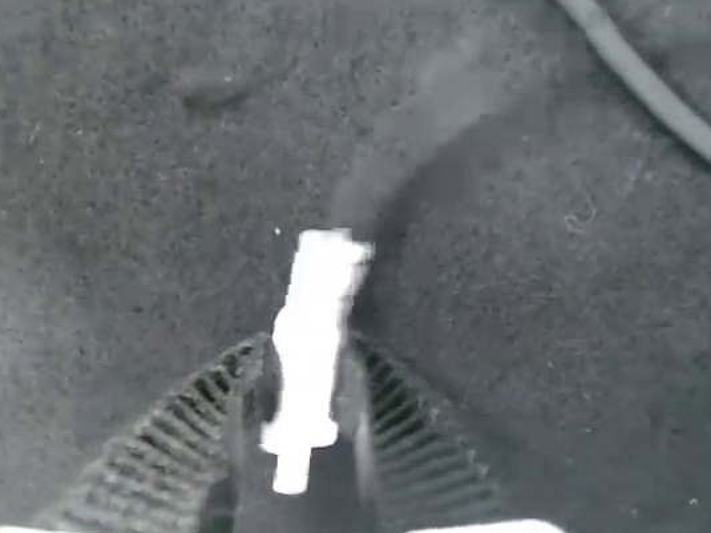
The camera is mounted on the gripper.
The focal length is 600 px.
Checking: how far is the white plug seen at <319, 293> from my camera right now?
0.113 meters.
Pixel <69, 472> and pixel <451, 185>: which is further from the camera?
Pixel <69, 472>.
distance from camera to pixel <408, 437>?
0.099 meters.
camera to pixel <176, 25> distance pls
0.118 meters.
